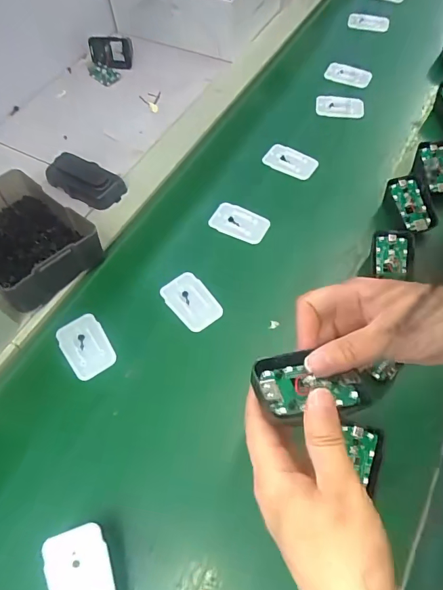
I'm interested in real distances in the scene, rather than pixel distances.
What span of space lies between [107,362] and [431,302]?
299 millimetres

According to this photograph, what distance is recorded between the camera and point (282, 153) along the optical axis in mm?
544

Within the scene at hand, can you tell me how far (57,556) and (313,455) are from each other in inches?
8.58

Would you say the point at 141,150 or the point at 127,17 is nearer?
the point at 141,150

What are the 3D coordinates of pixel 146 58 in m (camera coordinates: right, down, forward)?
(-0.125, -0.394, 0.665)

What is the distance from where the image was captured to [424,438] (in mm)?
424

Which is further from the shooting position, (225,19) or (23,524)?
(225,19)

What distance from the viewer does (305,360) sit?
251 mm

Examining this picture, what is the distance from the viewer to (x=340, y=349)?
24.8 centimetres

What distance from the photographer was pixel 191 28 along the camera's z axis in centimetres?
64.0

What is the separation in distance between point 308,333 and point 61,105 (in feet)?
1.757

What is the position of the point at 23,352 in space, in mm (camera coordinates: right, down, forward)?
(-209, 61, 419)

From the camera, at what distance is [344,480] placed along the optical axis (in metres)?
0.199

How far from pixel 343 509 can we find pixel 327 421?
0.042 meters

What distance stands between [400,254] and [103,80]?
1.732 ft

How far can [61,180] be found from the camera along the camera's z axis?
1.672 feet

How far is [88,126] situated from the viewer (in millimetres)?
579

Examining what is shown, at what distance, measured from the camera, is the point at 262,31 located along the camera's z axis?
69.9 cm

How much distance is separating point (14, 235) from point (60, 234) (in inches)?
1.94

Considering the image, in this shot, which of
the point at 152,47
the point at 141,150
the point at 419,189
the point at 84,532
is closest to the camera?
the point at 84,532

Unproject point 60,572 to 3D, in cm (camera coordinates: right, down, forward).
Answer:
(-11.7, 20.3, 28.9)

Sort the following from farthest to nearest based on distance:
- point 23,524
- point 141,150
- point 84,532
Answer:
point 141,150 → point 23,524 → point 84,532

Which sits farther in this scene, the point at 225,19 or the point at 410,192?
the point at 225,19
